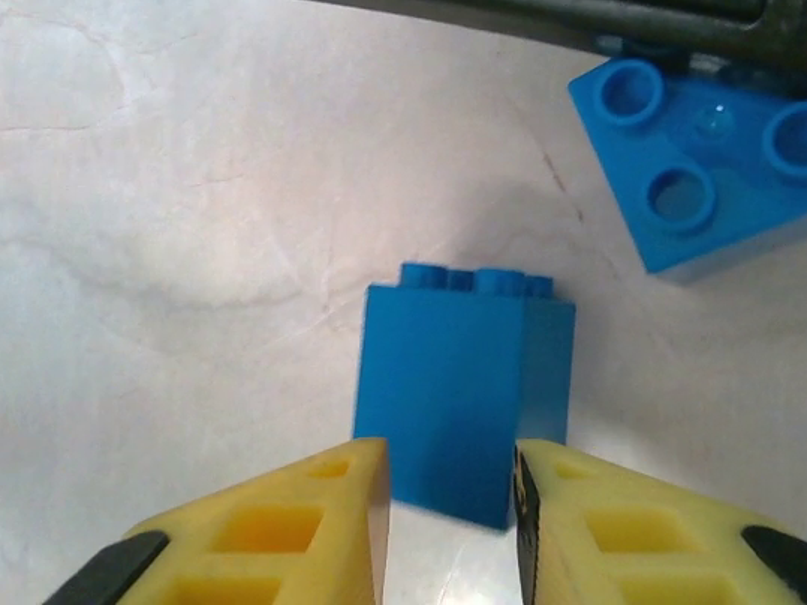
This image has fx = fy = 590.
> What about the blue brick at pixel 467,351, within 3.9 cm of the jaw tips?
Yep
